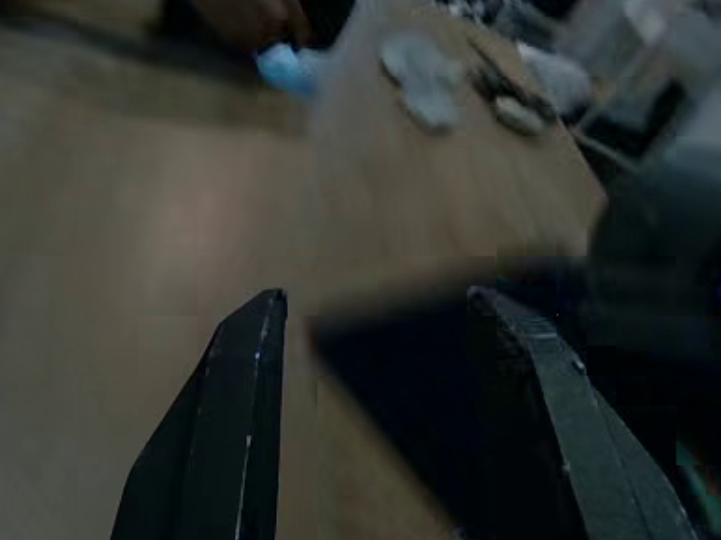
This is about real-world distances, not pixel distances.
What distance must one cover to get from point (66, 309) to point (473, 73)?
722mm

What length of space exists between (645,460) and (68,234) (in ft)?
1.214

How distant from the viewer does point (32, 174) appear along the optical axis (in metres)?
0.417

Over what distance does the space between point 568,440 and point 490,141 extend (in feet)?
2.561

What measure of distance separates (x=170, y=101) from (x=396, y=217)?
19.8cm

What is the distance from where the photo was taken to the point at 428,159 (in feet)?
2.316

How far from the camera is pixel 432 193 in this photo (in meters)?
0.652

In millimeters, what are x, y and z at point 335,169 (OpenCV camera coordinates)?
(-21, -82, 600)

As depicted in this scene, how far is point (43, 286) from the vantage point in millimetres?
355

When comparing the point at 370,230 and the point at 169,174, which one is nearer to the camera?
the point at 169,174

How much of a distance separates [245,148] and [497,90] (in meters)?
0.471

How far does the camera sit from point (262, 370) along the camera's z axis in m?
0.086

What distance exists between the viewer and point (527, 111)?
898mm

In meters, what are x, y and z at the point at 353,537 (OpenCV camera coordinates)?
(-0.003, 0.116, 0.328)

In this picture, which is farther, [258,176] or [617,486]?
[258,176]

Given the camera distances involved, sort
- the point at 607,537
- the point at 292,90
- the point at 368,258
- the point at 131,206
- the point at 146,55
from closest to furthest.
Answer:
the point at 607,537, the point at 131,206, the point at 368,258, the point at 146,55, the point at 292,90

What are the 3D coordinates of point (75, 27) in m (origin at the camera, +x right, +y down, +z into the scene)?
(-0.232, -0.198, 0.579)

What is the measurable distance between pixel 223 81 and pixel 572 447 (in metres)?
0.598

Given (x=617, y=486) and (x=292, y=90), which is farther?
(x=292, y=90)

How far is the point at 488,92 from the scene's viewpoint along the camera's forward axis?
36.73 inches

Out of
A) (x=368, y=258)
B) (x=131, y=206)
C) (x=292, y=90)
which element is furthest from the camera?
(x=292, y=90)

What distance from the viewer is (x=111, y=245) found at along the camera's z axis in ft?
1.317

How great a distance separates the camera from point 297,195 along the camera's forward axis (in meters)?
0.541
